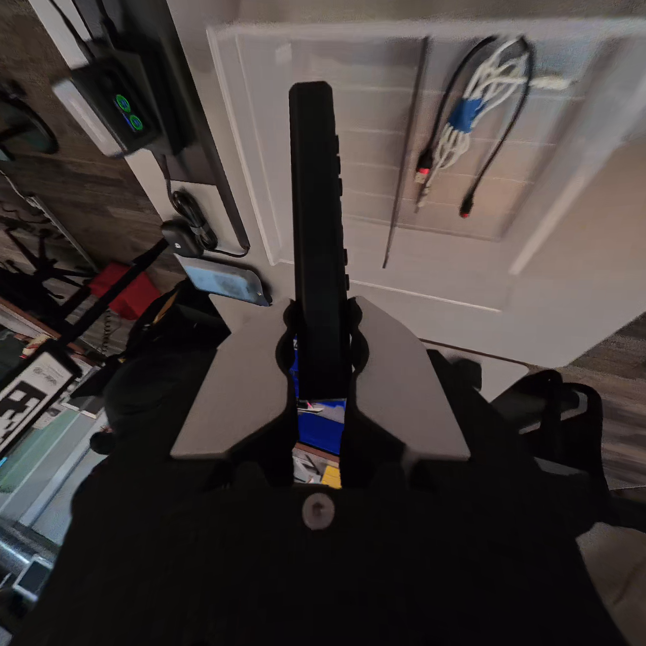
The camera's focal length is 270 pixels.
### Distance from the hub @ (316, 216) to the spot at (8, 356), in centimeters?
Just about 474.4 cm.

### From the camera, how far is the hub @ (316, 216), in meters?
I'd say 0.130 m.

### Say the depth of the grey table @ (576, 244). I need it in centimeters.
Estimated at 31.2 cm.

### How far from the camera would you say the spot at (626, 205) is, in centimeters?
About 26.7 cm from the camera.

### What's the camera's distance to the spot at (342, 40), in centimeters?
24.0 cm from the camera.

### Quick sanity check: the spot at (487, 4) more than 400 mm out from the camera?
No.

